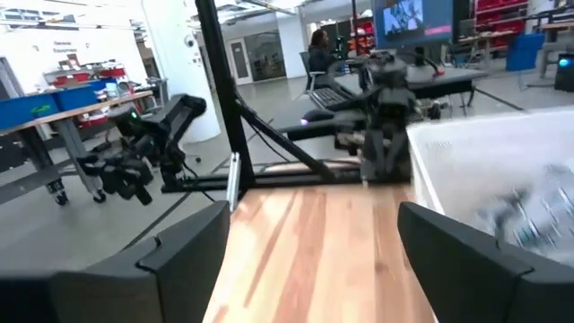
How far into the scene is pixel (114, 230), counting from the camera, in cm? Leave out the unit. 240.4
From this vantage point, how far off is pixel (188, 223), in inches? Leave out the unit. 3.2
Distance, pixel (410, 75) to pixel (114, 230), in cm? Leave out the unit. 247.3
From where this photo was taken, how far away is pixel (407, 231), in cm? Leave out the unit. 10.0
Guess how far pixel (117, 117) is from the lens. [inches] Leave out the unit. 26.8
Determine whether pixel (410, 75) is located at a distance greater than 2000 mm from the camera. No.
